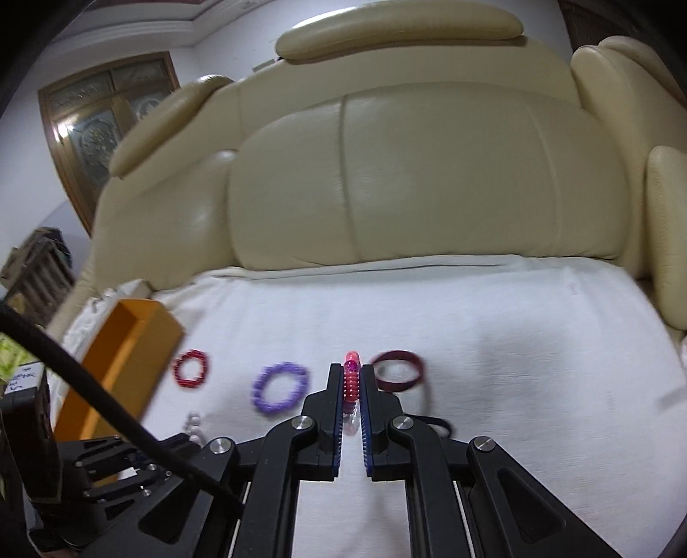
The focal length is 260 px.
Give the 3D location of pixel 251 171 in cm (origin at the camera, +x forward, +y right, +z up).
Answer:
(37.6, -15.9, 21.6)

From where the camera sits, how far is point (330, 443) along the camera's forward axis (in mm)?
71

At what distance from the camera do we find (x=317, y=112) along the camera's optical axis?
1.051 ft

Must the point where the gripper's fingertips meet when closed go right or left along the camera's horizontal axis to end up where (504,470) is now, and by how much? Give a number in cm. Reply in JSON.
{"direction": "right", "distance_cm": 3.9}

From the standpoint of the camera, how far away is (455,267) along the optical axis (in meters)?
0.298

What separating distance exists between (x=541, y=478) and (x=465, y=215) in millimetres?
279

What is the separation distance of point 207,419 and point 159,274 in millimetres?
404

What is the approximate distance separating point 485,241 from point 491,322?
0.373 feet

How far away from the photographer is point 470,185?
265 millimetres

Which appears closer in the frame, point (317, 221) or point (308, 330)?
point (308, 330)

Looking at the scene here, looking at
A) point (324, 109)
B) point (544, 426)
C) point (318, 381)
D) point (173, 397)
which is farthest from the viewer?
point (324, 109)

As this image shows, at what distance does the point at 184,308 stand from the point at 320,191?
0.294 meters

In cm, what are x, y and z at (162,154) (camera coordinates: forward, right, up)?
(50.0, -50.8, 40.6)

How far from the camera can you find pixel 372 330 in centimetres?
25.5

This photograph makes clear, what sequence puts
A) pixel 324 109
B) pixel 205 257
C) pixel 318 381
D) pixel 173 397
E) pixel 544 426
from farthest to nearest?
1. pixel 205 257
2. pixel 324 109
3. pixel 173 397
4. pixel 318 381
5. pixel 544 426

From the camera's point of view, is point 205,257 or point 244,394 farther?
point 205,257

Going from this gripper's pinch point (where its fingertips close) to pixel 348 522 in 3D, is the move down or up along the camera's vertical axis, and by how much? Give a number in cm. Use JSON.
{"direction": "down", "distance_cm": 11.3}

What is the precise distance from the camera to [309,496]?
152 millimetres

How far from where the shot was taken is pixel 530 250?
0.273 meters

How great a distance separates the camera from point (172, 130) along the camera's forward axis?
464 millimetres

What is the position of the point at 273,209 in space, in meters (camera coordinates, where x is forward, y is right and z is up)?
(0.359, -0.109, 0.137)

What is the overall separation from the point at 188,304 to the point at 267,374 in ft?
0.854

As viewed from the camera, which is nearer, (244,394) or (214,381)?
(244,394)

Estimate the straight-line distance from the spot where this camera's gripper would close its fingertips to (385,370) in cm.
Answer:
9.5

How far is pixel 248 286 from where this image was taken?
1.262 ft

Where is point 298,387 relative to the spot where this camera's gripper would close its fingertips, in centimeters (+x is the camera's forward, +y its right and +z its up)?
(8.8, -4.4, -3.6)

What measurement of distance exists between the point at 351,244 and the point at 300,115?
0.777 ft
